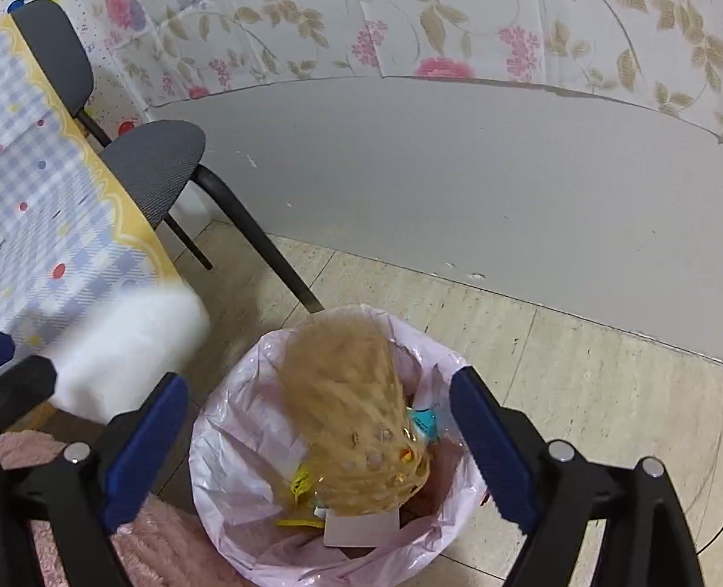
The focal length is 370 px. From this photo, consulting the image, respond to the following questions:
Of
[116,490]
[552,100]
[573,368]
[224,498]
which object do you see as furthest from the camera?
[573,368]

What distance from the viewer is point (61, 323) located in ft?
0.731

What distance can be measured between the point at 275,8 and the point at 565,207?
19.11 inches

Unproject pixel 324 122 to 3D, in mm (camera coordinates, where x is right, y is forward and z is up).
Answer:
(-54, 543, 271)

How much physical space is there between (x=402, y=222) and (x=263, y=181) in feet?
1.063

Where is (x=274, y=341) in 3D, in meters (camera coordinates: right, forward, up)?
(-0.088, 0.369, -0.050)

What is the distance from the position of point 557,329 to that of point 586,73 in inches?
17.31

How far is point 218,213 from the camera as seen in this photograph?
0.987 metres

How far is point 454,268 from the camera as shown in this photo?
0.676m

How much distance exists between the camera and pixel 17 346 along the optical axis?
0.200m

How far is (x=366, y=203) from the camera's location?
0.654 m

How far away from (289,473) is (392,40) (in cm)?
54.3

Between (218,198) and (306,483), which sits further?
(306,483)

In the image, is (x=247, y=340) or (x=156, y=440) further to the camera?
(x=247, y=340)

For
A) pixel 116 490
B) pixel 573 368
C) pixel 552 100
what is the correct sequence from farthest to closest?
pixel 573 368 > pixel 552 100 > pixel 116 490

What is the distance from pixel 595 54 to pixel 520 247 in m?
0.327

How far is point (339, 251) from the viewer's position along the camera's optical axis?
0.835 metres

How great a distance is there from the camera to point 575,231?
1.516 ft

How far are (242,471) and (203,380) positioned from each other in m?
0.424

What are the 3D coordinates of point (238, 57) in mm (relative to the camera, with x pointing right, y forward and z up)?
(-192, 493, 390)

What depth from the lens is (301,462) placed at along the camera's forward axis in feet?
1.372

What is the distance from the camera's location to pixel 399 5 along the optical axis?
12.95 inches

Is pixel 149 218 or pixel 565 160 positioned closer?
pixel 149 218
